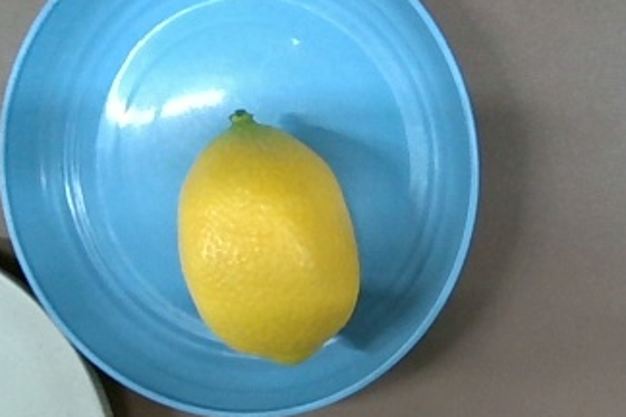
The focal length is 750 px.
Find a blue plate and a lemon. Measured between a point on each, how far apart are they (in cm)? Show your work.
Blue plate: at (205, 14), depth ~ 30.5 cm
Lemon: at (265, 232), depth ~ 24.6 cm
Difference in the image plane ~ 9.1 cm
Depth difference = 30.5 - 24.6 = 5.9 cm
Distance = sqrt(difference in the image plane**2 + depth difference**2) = sqrt(9.1**2 + 5.9**2) = 10.8 cm
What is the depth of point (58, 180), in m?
0.32
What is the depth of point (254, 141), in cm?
26.3
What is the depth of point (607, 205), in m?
0.28
